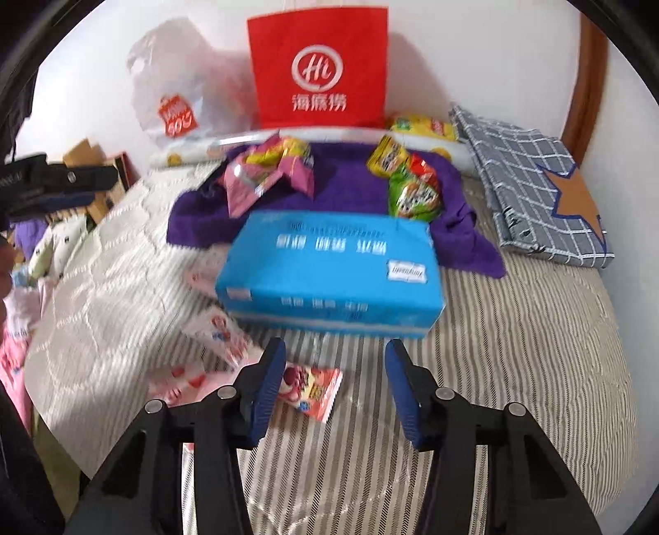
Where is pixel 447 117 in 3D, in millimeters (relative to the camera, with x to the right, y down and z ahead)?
(239, -344, 418)

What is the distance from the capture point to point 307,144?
0.308 metres

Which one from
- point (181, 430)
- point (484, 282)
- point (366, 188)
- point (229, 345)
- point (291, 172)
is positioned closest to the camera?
point (181, 430)

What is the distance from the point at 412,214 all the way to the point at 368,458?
0.236 metres

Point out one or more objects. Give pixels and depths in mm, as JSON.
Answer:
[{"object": "checked grey cloth", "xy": [531, 189], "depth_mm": 282}, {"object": "blue box", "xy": [334, 276], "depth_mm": 161}, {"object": "strawberry packet", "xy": [313, 387], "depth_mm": 159}]

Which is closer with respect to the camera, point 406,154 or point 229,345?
point 229,345

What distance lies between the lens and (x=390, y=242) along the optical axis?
0.176m

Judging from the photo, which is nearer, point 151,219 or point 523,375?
point 523,375

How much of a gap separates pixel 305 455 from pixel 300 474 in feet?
0.050

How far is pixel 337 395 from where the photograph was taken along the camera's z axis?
16.7 cm

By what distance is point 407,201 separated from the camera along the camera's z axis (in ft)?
0.842

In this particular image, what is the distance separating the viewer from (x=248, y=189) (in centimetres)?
27.9

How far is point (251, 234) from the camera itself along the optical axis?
18.6 centimetres

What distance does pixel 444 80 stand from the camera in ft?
1.163

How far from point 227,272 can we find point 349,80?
360 millimetres

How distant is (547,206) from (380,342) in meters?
0.336

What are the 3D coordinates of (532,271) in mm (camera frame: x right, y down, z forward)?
(237, -10, 236)

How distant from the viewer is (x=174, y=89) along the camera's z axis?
0.290m
